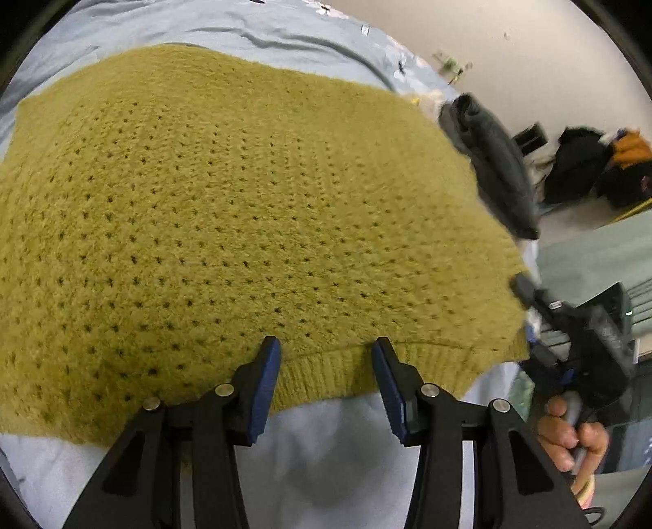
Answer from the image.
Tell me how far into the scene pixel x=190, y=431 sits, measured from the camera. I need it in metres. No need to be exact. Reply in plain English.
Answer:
From where the picture was taken, pixel x=190, y=431 is about 0.06 metres away.
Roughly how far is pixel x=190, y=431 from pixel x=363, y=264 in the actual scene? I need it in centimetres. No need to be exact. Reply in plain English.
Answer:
A straight line from pixel x=190, y=431 to pixel x=363, y=264 would be 10 centimetres long.
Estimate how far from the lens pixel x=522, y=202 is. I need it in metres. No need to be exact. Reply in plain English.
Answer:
The range from the camera to pixel x=522, y=202 is 0.26 metres.
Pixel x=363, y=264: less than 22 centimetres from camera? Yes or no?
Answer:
yes
